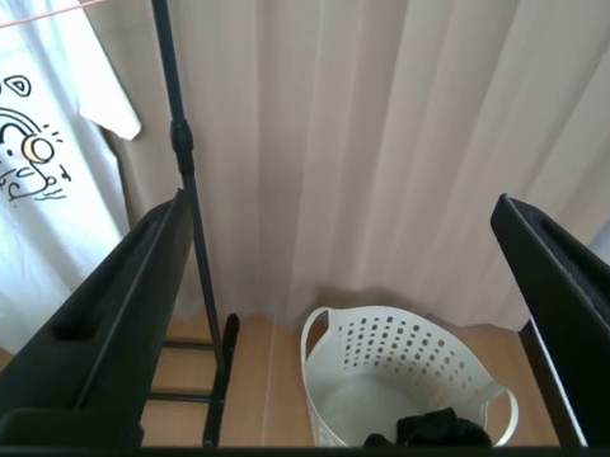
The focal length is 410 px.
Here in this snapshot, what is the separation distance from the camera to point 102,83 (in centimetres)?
76.5

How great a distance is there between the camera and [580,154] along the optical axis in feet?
2.958

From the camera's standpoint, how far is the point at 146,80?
2.788 ft

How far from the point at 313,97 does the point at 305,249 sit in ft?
1.488

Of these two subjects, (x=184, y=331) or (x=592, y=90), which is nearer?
(x=592, y=90)

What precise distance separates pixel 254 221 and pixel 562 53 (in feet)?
2.589

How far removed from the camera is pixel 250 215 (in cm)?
111.8

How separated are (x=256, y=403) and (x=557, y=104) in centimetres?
105.8

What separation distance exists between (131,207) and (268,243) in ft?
1.224

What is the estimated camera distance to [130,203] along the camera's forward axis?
1.014 metres

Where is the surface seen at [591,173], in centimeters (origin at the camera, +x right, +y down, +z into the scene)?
(66.5, -12.9, 94.1)

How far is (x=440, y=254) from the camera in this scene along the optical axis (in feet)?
3.788

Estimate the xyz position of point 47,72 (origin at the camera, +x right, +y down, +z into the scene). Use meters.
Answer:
(-0.422, -0.256, 0.677)

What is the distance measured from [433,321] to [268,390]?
593 mm

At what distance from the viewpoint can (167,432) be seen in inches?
43.75

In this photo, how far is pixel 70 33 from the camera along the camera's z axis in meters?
0.702

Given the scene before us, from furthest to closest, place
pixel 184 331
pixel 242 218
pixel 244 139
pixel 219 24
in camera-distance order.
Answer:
pixel 184 331
pixel 242 218
pixel 244 139
pixel 219 24

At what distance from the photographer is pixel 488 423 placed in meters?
0.934

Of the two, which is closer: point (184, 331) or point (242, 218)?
point (242, 218)

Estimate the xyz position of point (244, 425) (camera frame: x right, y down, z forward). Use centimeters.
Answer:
(-16.6, 54.3, 113.7)

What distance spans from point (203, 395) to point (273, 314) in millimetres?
332

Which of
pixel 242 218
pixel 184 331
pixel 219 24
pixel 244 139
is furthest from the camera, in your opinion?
pixel 184 331
